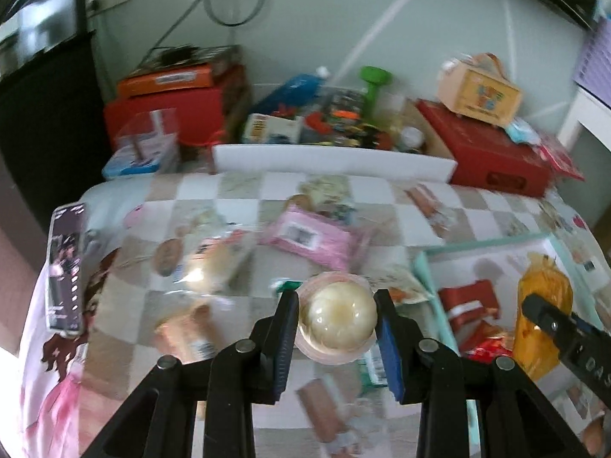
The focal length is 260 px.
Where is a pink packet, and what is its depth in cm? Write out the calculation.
Position in the image: (311, 235)
Edges: (271, 224), (365, 253)
Apparent size = √((365 − 271)² + (253 − 224)²) = 98 px
Actual size ≈ 11.1 cm
Depth = focal length × actual size ÷ apparent size = 260 × 11.1 ÷ 98 = 29.4 cm
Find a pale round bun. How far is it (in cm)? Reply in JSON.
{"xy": [339, 319], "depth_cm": 10.8}
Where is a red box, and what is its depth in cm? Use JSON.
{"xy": [202, 110], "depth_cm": 42.2}
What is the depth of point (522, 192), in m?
0.534
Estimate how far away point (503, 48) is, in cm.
48.7
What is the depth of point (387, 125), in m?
0.610
